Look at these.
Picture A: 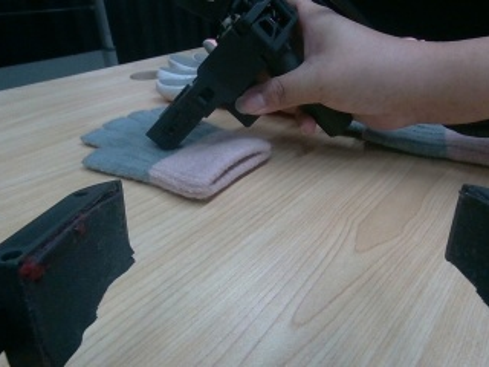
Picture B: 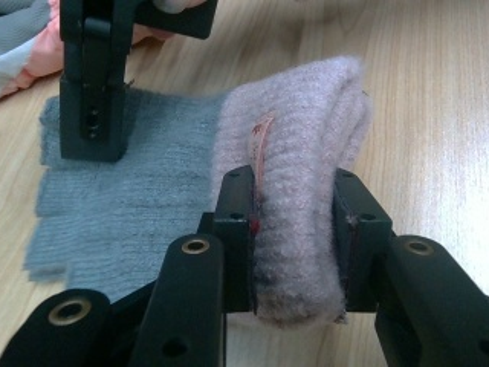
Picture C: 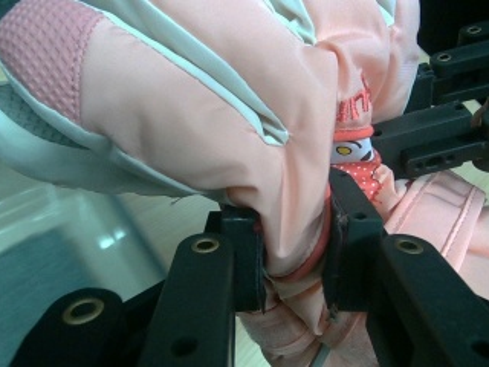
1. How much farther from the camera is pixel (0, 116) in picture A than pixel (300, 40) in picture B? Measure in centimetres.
17.5
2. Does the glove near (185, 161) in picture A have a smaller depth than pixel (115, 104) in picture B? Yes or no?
no
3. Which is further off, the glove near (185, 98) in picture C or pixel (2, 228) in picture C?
pixel (2, 228) in picture C
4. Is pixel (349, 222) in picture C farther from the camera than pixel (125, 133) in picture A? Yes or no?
no
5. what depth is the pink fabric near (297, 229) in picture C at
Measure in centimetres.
8.3
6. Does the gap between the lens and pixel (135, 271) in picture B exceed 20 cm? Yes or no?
no
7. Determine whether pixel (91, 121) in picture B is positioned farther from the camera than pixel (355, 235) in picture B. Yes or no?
yes
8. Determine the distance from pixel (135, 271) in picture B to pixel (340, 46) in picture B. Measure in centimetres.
14.6
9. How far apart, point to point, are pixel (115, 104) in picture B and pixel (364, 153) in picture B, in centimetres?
10.7
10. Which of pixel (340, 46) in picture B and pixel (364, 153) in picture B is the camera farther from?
pixel (340, 46) in picture B
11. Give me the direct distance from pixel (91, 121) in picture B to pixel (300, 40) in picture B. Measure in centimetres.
11.6
